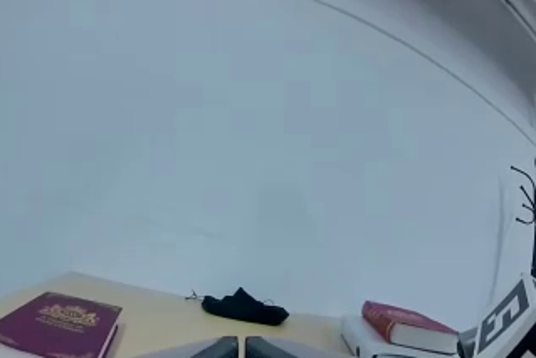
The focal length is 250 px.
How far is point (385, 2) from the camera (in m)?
1.037
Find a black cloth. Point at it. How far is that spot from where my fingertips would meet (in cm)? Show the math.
Where the fingertips would meet: pixel (253, 330), depth ≈ 11.0 cm
Black cloth: pixel (239, 306), depth ≈ 73.2 cm
Forward = object depth - fingertip depth = 73.2 - 11.0 = 62.2 cm
Right of the fingertips ≈ 0.2 cm
Down from the fingertips ≈ 22.4 cm
Straight-line distance = √(forward² + right² + down²) = √(62.2² + 0.2² + 22.4²) = 66.1 cm
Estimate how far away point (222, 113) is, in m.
0.849
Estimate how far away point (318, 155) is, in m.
0.903
